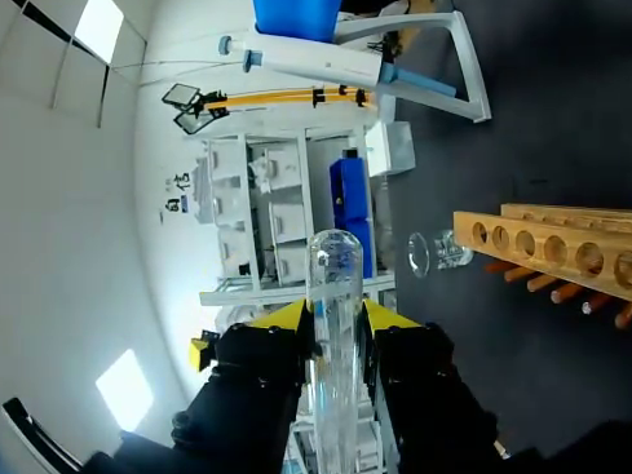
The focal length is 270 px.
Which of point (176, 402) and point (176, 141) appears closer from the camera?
point (176, 141)

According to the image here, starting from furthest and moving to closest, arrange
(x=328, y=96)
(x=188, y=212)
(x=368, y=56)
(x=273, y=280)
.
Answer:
(x=188, y=212)
(x=273, y=280)
(x=328, y=96)
(x=368, y=56)

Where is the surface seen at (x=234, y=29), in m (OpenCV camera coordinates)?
(-0.886, -2.063, 2.083)

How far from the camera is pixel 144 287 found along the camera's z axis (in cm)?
230.5

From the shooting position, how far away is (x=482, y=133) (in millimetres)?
283

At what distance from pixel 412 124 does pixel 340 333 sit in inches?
19.18

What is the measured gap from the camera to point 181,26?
2.027m

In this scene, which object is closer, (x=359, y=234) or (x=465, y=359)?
(x=465, y=359)

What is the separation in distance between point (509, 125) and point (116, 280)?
8.542 ft

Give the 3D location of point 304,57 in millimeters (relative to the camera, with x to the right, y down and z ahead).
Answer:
(-12, -146, 188)

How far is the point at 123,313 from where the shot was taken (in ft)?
6.242

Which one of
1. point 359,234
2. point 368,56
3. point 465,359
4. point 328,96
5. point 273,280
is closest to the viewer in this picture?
point 368,56

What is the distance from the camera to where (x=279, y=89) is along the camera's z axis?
2.188 meters

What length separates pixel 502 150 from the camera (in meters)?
0.253

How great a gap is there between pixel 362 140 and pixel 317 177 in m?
0.622

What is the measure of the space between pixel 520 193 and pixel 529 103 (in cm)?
10.0

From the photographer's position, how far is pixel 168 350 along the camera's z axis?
2489 mm

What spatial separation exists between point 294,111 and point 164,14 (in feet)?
6.974

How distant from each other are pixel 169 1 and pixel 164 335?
3.776 meters

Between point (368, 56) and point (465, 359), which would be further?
point (465, 359)

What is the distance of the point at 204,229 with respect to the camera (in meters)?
2.336

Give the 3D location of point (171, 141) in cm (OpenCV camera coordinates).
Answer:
(-138.9, -85.5, 220.4)

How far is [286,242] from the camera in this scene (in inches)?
75.74
